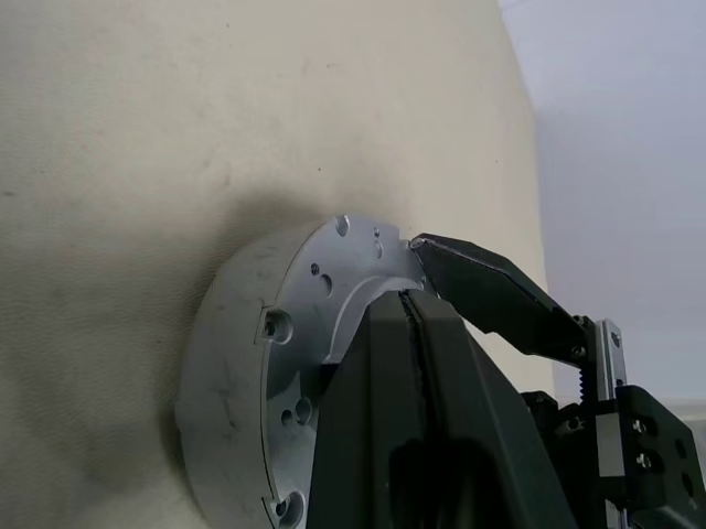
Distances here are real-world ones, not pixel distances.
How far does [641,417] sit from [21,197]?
16.6cm

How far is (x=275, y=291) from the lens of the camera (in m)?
0.09

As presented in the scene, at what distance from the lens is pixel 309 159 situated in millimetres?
164

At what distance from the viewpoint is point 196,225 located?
115 mm

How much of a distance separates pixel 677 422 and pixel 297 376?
121mm

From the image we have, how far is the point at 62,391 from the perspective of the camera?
84 mm

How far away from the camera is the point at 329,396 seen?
0.228ft

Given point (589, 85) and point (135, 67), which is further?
point (589, 85)

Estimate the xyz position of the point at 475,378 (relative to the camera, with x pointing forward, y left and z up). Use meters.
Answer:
(0.065, -0.018, -0.017)

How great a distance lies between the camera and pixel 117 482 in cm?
9.0

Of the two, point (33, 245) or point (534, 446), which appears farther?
point (33, 245)

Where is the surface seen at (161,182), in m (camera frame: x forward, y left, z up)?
(0.108, 0.048, 0.021)

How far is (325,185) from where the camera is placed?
0.17 m

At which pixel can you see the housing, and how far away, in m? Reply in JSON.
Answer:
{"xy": [226, 376], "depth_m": 0.091}

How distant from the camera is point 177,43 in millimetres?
117

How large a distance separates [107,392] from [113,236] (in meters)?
0.03

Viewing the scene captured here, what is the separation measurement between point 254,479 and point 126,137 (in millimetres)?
82
